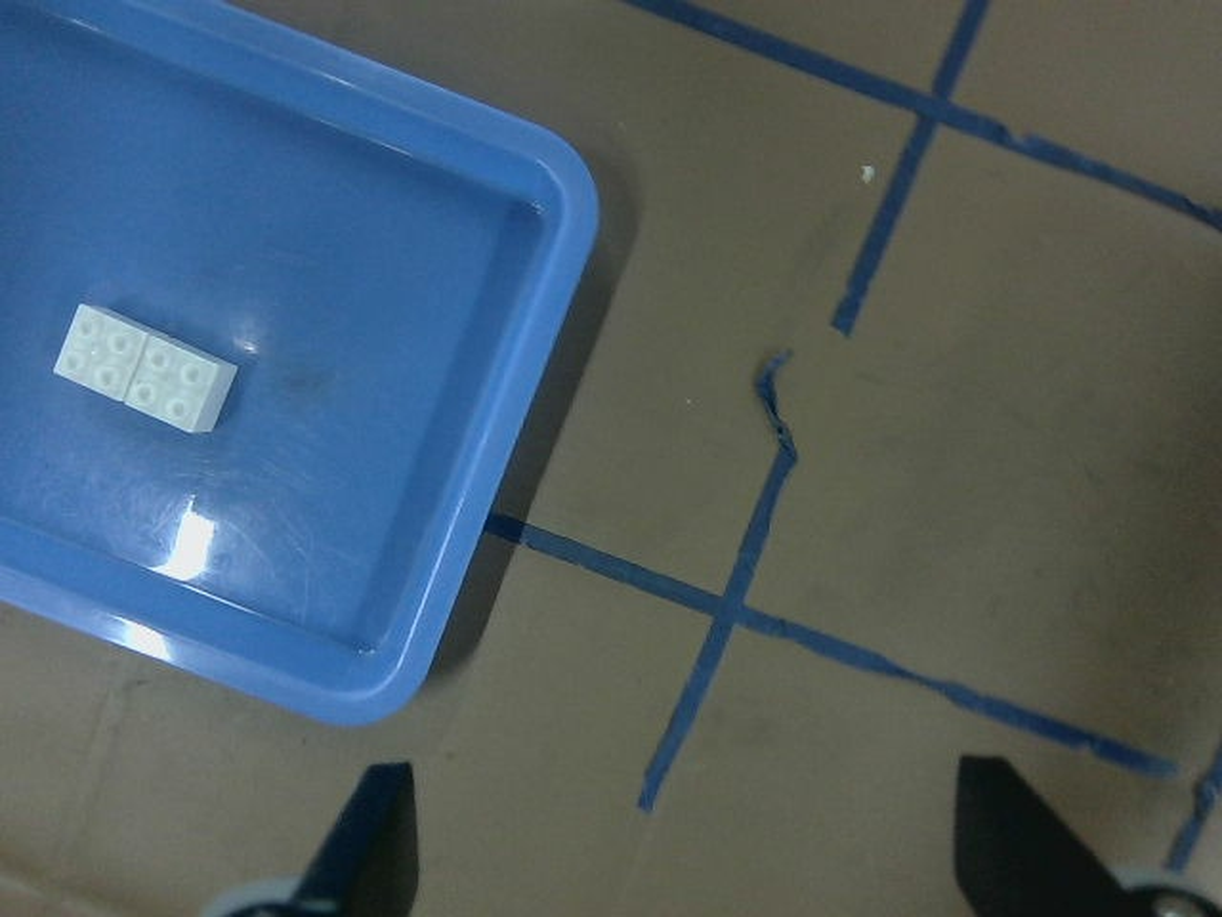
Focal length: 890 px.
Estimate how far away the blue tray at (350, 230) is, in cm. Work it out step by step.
True size ≈ 26.4 cm
Opposite edges: (100, 637), (325, 44)
Apparent size = √((325 - 100)² + (637 - 44)²) = 634 px
Distance = focal length · true size / apparent size = 890 · 26.4 / 634 = 37.1 cm
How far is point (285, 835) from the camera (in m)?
0.413
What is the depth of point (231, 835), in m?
0.414
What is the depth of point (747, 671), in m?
0.404
